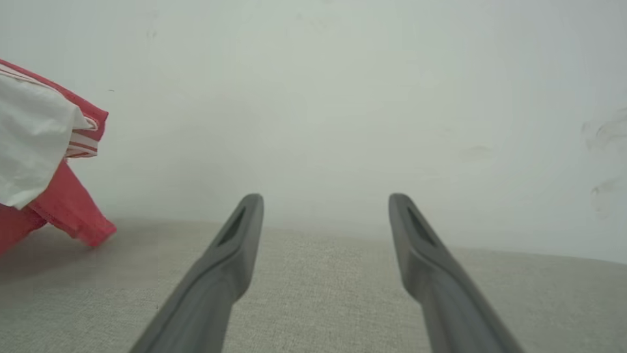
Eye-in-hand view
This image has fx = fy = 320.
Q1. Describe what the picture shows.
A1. Two dark gripper fingers point toward a greyish surface and a pale, slightly scuffed wall, with a piece of red and white cloth at the left edge.

Q2. The pale wall near x=364, y=84 is how far from pixel x=351, y=183?
A2. 6.7 inches

Q3. Estimate depth: pixel x=426, y=288.
A3. 2.9 inches

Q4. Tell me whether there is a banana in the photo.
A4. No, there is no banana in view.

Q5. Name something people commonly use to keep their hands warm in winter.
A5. Gloves or mittens

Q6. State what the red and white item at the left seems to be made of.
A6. Fabric

